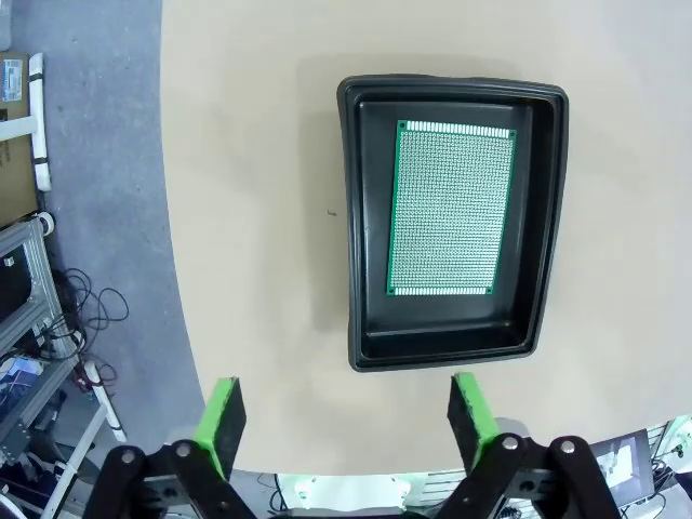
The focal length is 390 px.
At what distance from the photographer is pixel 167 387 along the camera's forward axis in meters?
1.43

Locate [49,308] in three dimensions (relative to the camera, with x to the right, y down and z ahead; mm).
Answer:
(-1028, 154, 1067)

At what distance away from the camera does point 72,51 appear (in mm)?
887

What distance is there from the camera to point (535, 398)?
327 mm

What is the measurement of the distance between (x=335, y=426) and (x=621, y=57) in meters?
0.38

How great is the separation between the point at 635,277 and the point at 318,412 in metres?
0.30

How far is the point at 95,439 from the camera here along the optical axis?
1.60 meters

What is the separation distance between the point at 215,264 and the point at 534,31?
269mm

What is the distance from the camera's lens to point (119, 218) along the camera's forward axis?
3.712 ft

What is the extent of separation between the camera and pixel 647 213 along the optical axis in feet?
0.83

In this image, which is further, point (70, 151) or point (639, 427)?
point (70, 151)

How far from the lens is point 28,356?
113.8cm

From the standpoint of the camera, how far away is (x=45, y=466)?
51.14 inches

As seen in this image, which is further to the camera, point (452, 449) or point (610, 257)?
point (452, 449)

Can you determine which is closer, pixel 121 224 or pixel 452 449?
pixel 452 449

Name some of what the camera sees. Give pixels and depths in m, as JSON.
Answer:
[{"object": "BCB", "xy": [450, 204], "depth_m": 0.247}]

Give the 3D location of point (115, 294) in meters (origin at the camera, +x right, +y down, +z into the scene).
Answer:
(-0.841, 0.111, 1.247)

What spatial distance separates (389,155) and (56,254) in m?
1.45
